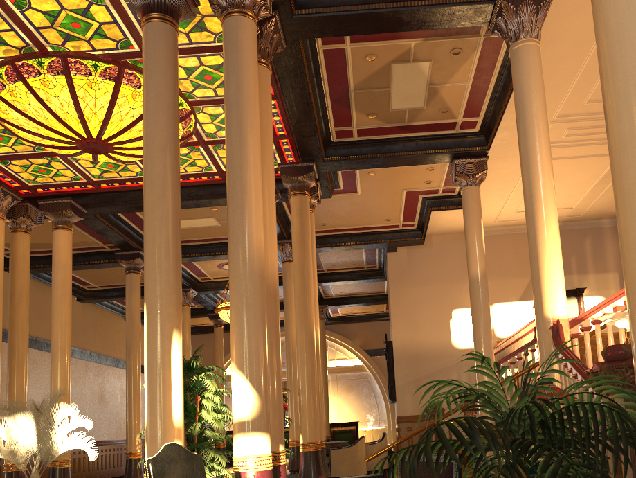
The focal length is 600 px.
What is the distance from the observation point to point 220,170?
1212 centimetres

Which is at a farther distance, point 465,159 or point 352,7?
point 465,159

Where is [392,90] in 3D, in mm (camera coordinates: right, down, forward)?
(1124, -2247, 9736)

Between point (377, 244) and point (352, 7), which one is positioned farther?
point (377, 244)

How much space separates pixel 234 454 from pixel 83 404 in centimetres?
1648

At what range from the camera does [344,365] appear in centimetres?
2701

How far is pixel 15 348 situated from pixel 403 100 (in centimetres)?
840

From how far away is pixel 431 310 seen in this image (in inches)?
641

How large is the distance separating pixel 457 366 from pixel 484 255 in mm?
5781

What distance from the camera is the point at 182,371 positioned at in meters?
5.81

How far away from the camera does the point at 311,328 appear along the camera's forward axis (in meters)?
10.5

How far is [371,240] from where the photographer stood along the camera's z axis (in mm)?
16093

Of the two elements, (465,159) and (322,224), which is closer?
(465,159)

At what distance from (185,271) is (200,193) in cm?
641

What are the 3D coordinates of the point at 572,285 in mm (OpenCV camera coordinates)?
(6937, 1199, 15885)

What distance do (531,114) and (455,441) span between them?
5522 millimetres

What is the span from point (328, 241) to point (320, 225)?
0.87 meters

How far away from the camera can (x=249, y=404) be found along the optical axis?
5.48 m

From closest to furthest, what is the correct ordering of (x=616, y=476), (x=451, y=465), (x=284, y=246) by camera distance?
(x=451, y=465), (x=616, y=476), (x=284, y=246)

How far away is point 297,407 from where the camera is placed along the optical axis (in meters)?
14.2

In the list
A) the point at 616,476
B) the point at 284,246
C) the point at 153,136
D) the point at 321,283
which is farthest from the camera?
the point at 321,283

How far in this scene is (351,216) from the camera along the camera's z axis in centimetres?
1494

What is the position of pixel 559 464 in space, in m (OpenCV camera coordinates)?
(0.81, 0.74, 1.86)
